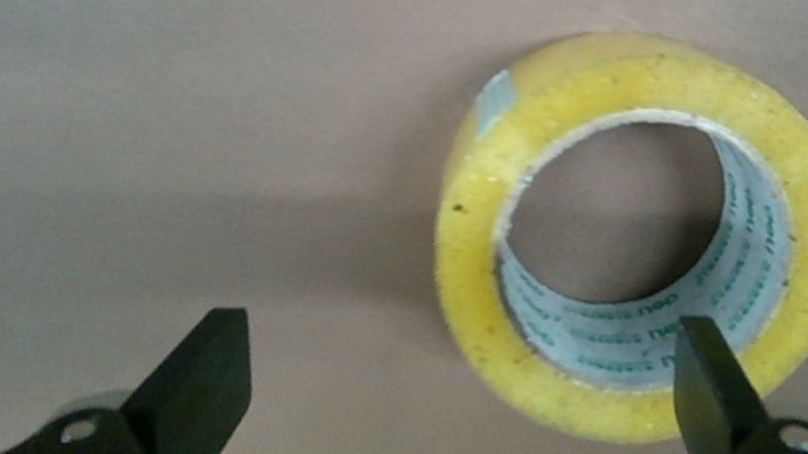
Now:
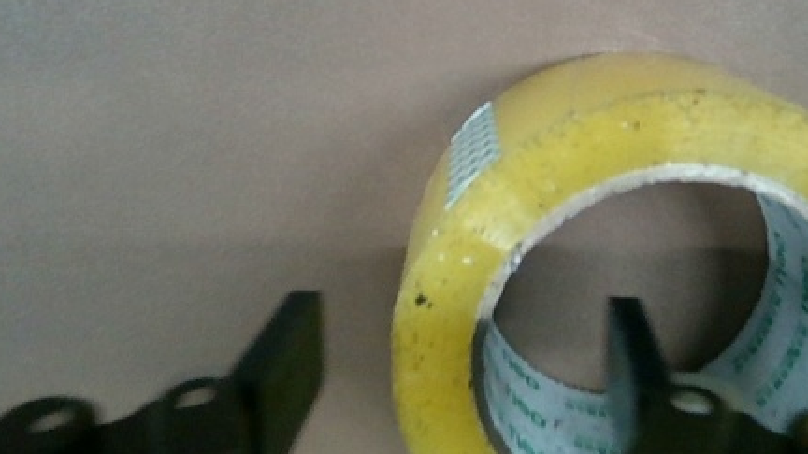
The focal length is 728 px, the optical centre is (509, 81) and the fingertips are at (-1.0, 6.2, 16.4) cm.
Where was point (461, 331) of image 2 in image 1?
[486, 232]
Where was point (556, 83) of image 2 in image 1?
[557, 52]
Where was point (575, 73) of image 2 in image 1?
[571, 45]
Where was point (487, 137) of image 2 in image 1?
[505, 89]
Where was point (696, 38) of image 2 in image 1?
[667, 21]
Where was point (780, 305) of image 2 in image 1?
[732, 230]
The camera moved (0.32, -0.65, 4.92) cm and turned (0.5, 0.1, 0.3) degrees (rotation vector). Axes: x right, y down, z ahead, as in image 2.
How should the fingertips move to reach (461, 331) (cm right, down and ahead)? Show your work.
In image 1: (486, 232)
Lens distortion: small
Without the rotation = (486, 232) rotated by (-0.5, -0.1, -0.3) degrees = (485, 239)
Shift in y = 239 - 331 = -92 px
Pixels from centre = 239 - 81 = 158 px
Depth = (focal length * move down - pixels from centre * move ahead) / shift = (728 * (-0.65) - 158 * 4.92) / (-92) = (-473.2 - 777.36) / (-92) = -1250.56 / (-92) = 13.6 cm
Right of the camera = (x - centre x) * depth / focal length = (461 - 509) * 13.6 / 728 = -0.9 cm
Down from the camera = (y - centre y) * depth / focal length = (331 - 81) * 13.6 / 728 = 4.7 cm
From the fingertips = (right, down, depth) - fingertips = (-0.9, 4.7, 13.6) - (-1.0, 6.2, 16.4) = (0.1, -1.5, -2.8) cm
Would closing now pinch that exact spot? maybe
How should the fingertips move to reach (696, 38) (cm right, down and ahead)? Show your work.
In image 1: (667, 21)
Lens distortion: small
Without the rotation = (667, 21) rotated by (-0.5, -0.1, -0.3) degrees = (665, 27)
Shift in x = 665 - 696 = -31 px
Pixels from centre = 665 - 509 = 156 px
Depth = (focal length * move right - pixels from centre * move ahead) / shift = (728 * 0.32 - 156 * 4.92) / (-31) = (232.96 - 767.52) / (-31) = -534.56 / (-31) = 17.2 cm
Right of the camera = (x - centre x) * depth / focal length = (696 - 509) * 17.2 / 728 = 4.4 cm
Down from the camera = (y - centre y) * depth / focal length = (38 - 81) * 17.2 / 728 = -1.0 cm
From the fingertips = (right, down, depth) - fingertips = (4.4, -1.0, 17.2) - (-1.0, 6.2, 16.4) = (5.4, -7.2, 0.8) cm
Would closing now pinch that exact spot? no
